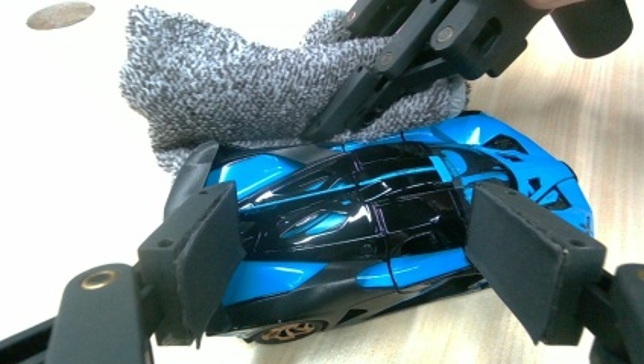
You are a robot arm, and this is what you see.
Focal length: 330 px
Q1. How far into the scene is the car seen at (365, 228), counting from the camera (cm)?
A1. 9.0

Q2. From where this photo was taken, how far away is the point at (476, 28) (cm)?
A2. 9.8

Q3. How far is the point at (201, 129) away from the grey cloth seen at (242, 84) (cm)?
A3. 2.2

